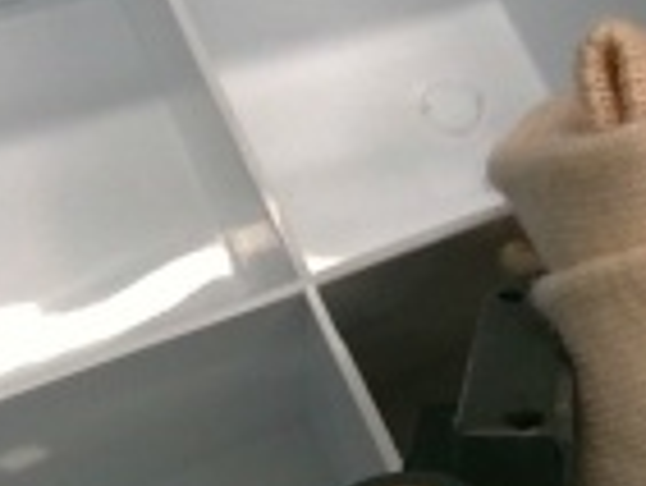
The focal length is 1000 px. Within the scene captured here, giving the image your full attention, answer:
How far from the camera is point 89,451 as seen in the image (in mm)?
122

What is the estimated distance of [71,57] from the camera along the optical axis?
0.573 ft

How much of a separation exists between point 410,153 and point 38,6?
0.207 ft

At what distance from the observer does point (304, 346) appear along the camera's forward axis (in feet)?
0.386

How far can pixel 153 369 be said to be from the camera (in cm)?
10.6

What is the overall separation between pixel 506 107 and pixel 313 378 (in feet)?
0.236

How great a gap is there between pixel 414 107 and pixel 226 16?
1.38 inches

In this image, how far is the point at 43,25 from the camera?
17.7 cm

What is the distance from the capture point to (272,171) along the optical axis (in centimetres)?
16.8

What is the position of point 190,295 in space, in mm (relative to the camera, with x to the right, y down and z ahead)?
(-19, 8, 159)

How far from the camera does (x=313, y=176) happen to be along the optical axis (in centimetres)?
16.8

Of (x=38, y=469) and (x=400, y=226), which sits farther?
(x=400, y=226)

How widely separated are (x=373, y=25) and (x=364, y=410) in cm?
9.7

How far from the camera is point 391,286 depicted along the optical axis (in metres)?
0.113

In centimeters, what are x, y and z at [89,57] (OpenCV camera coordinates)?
(-3.6, -2.9, 17.5)

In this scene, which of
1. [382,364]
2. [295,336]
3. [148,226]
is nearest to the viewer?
[295,336]

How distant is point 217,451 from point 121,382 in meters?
0.044

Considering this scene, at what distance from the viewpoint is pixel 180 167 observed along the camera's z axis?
0.551ft

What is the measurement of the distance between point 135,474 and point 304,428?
2.5cm

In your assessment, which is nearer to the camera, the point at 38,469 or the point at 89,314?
the point at 38,469

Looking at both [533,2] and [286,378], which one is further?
[533,2]

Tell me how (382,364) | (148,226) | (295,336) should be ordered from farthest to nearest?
(148,226), (382,364), (295,336)

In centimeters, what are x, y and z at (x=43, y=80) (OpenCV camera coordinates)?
(-4.2, -2.5, 17.3)
